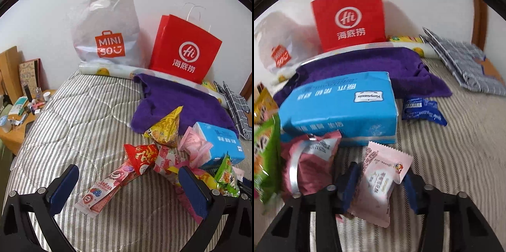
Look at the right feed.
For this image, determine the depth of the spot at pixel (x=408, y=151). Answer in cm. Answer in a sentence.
Seen from the camera, the spot at pixel (x=408, y=151) lies at a depth of 13.6 centimetres.

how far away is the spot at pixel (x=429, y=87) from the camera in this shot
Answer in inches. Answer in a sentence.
The spot at pixel (x=429, y=87) sits 7.2 inches from the camera.

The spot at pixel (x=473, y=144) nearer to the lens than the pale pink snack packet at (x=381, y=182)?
No

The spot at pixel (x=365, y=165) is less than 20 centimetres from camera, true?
Yes

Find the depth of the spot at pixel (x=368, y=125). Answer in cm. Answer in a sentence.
The range from the camera to the spot at pixel (x=368, y=125) is 10.9 centimetres.

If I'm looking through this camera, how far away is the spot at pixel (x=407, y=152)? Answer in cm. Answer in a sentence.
The estimated depth of the spot at pixel (x=407, y=152) from the camera is 13.5 centimetres.

